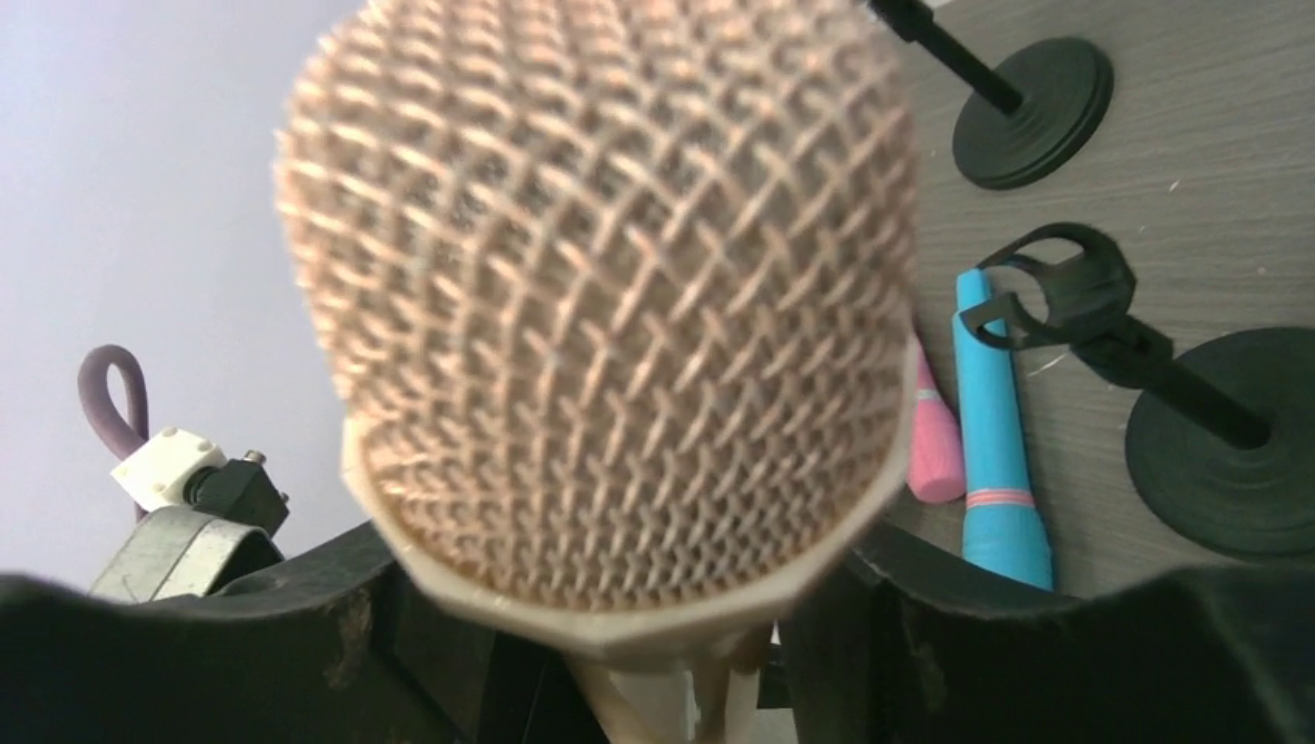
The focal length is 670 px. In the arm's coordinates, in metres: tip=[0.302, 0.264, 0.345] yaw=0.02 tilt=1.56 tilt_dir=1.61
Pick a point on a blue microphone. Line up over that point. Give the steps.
Blue microphone: at (993, 436)
Going straight down, the gripper lands at: (1254, 680)
Offset right in the picture ≈ -0.052 m
Offset up in the picture ≈ 0.145 m
Picture right, in the arm's axes = (cos(yaw), sin(yaw)) = (cos(0.02), sin(0.02)) = (1.000, 0.020)
Picture up, in the arm's axes = (-sin(yaw), cos(yaw)) = (-0.020, 1.000)
Move = offset right · picture right + offset up · picture up = -0.052 · (1.000, 0.020) + 0.145 · (-0.020, 1.000) = (-0.055, 0.144) m
Goal = tip + move = (0.302, 0.264) + (-0.055, 0.144) = (0.247, 0.408) m
Distance to move = √((-0.055)² + 0.144²) = 0.154 m
Already lined up (within 0.02 m)? 0.154 ≥ 0.02, so no
